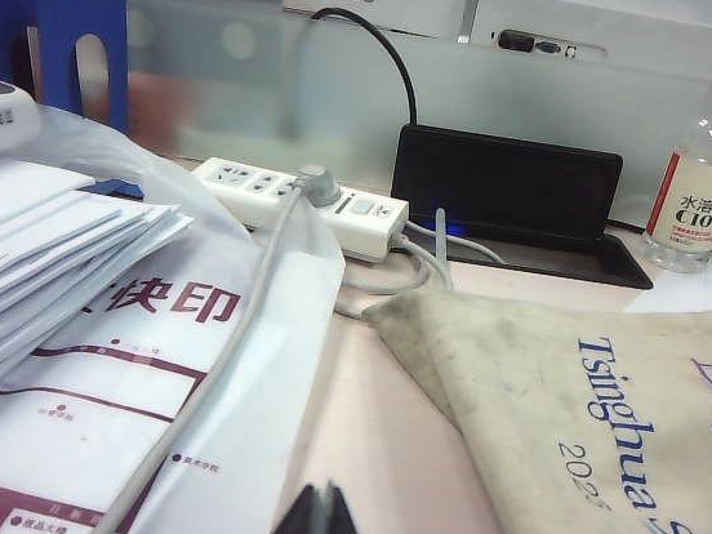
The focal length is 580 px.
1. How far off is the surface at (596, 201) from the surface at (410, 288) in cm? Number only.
25.4
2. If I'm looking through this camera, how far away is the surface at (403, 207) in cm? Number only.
49.3
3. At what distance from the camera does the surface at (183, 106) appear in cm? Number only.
62.7
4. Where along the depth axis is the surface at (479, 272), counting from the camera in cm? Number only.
50.9
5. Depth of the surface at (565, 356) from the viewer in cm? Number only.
34.7
